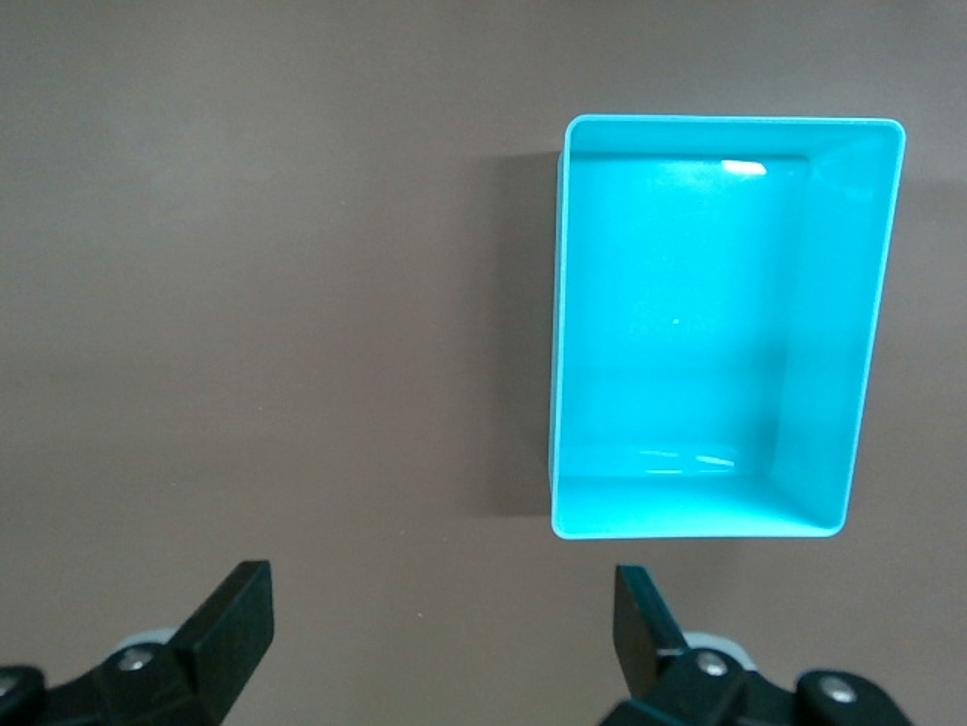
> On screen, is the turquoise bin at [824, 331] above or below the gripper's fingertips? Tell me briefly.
In the camera image, the turquoise bin at [824, 331] is above the gripper's fingertips.
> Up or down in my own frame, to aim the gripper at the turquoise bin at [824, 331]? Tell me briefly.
The gripper should go up.
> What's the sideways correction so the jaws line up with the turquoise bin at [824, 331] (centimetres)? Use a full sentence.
To be in line with the turquoise bin at [824, 331], the fingertips should slide 29.8 centimetres right.
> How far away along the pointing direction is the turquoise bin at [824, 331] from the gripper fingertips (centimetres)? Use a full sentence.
The turquoise bin at [824, 331] lies ahead of the gripper tips, along the gripper axis, by 33.1 centimetres.
